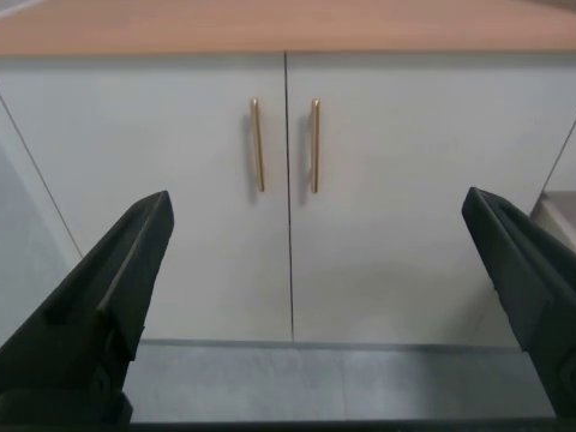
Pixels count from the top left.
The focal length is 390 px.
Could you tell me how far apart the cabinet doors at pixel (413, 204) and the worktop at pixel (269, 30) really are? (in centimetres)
30.7 cm

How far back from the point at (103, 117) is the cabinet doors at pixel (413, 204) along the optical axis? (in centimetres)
7.5 cm

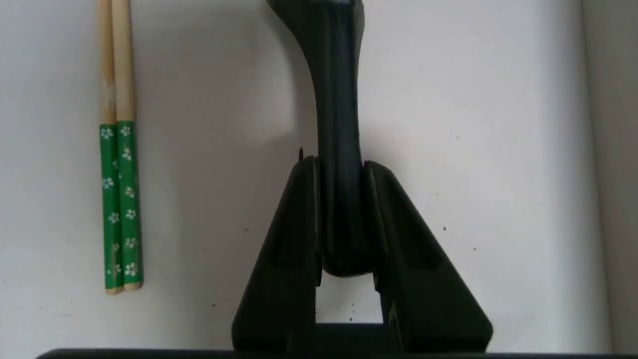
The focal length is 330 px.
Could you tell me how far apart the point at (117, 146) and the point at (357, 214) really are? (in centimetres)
11.4 cm

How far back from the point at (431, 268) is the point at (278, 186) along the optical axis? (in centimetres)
7.0 cm

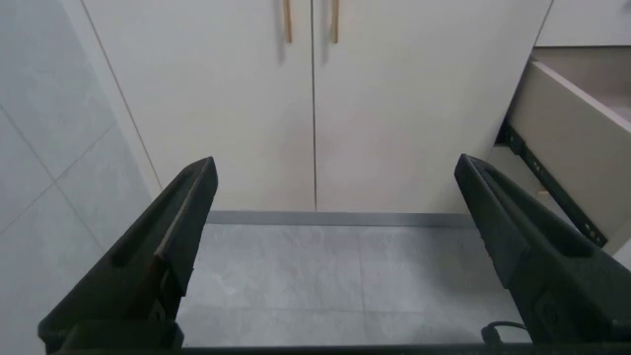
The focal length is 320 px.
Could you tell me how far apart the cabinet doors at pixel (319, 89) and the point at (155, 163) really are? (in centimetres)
39.8 cm

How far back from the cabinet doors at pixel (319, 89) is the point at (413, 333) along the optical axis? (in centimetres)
10.0 cm

